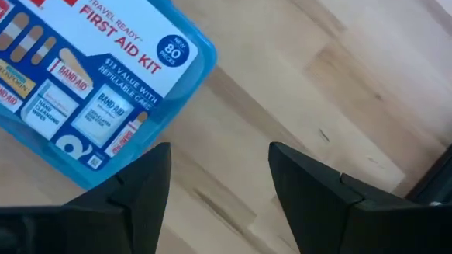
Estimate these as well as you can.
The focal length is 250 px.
Seen from the hand camera, aiming at the blue-white red-cross box at column 72, row 60 calls for a shift up.
The along-axis distance from the fingertips to the blue-white red-cross box at column 72, row 60 works out to 6.4 cm.
In the left-right direction, the blue-white red-cross box at column 72, row 60 is displaced from the claw by 9.3 cm to the left.
